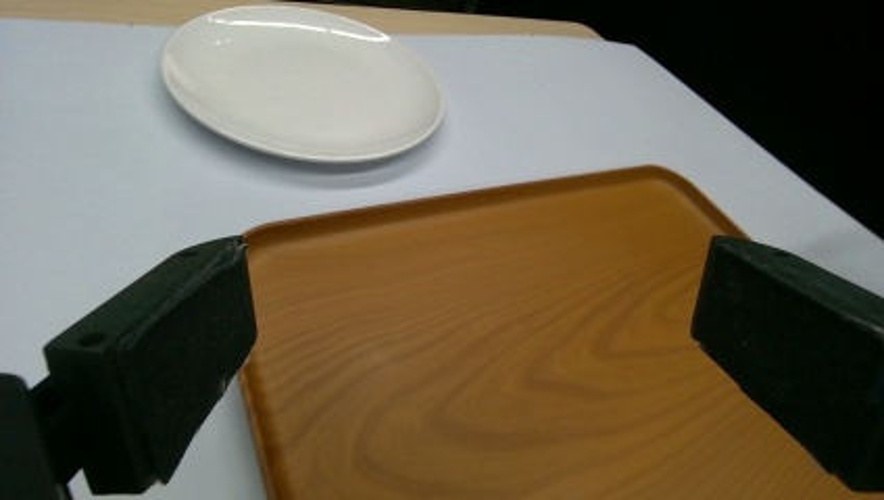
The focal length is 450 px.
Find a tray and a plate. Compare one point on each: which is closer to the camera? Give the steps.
Tray: at (490, 344), depth ≈ 23.9 cm
Plate: at (301, 84), depth ≈ 34.5 cm
Depths: 23.9 < 34.5
Answer: tray
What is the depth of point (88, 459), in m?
0.06
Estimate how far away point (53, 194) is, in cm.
23.0
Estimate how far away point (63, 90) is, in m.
0.28
